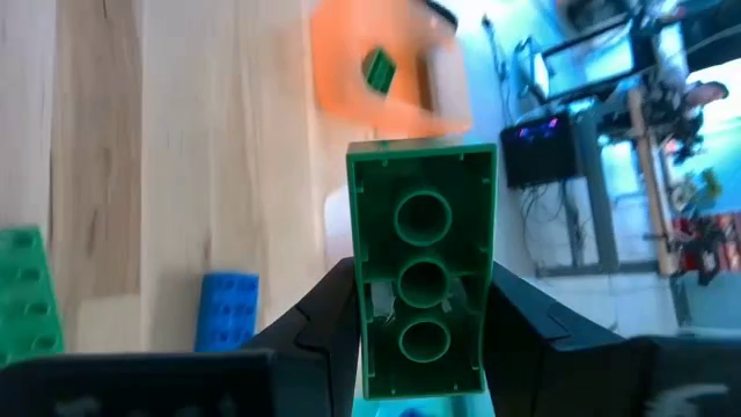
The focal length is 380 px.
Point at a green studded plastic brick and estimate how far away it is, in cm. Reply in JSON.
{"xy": [420, 180], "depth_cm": 8.1}
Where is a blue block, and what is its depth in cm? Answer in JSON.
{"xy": [227, 311], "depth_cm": 24.3}
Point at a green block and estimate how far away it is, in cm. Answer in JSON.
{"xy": [379, 67], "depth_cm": 40.0}
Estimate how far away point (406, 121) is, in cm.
39.4
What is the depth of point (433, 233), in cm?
8.0
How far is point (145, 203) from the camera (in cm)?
23.3
